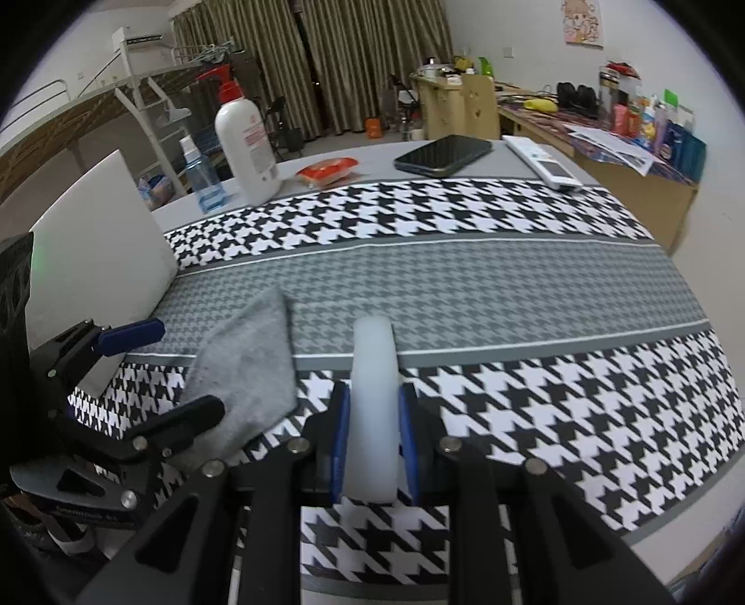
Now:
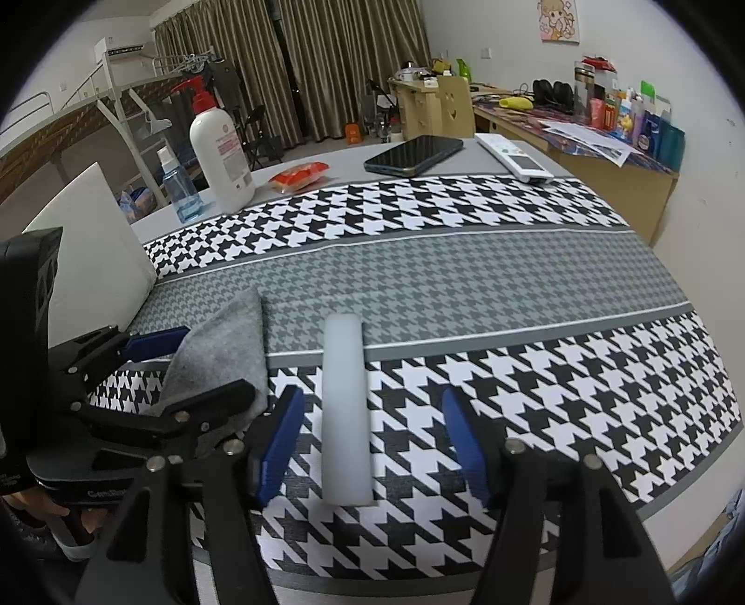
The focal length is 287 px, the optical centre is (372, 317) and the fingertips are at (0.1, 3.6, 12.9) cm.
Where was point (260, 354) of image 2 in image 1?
[287, 355]
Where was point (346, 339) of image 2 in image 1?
[380, 343]
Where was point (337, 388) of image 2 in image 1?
[369, 393]
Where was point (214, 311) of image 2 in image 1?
[241, 307]
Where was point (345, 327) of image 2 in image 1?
[380, 331]
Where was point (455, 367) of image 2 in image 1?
[490, 377]
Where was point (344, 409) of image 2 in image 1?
[380, 416]
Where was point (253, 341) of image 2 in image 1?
[279, 342]
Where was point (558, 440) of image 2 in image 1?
[583, 451]
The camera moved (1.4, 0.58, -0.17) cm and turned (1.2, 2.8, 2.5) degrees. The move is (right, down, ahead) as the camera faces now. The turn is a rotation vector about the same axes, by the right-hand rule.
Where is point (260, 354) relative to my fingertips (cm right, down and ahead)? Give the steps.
In image 1: (287, 355)
Lens distortion: too large to triangulate
Depth ≈ 16.5 cm
Right of the camera ≈ -6.9 cm
Down from the camera ≈ 2.3 cm
Offset = (right, down, depth) - fingertips = (-6.9, 2.3, 16.5) - (0.1, 3.6, 12.9) = (-7.0, -1.3, 3.6) cm
Between the fingers? no
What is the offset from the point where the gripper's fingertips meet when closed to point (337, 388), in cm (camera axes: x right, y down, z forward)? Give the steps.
In image 1: (369, 393)
Lens distortion: too large to triangulate
Depth ≈ 14.1 cm
Right of the camera = (x - centre x) × depth / focal length = (337 - 372) × 14.1 / 287 = -1.7 cm
Down from the camera = (y - centre y) × depth / focal length = (388 - 317) × 14.1 / 287 = 3.5 cm
Offset = (right, down, depth) - fingertips = (-1.7, 3.5, 14.1) - (0.1, 3.6, 12.9) = (-1.8, -0.1, 1.2) cm
Between the fingers? maybe
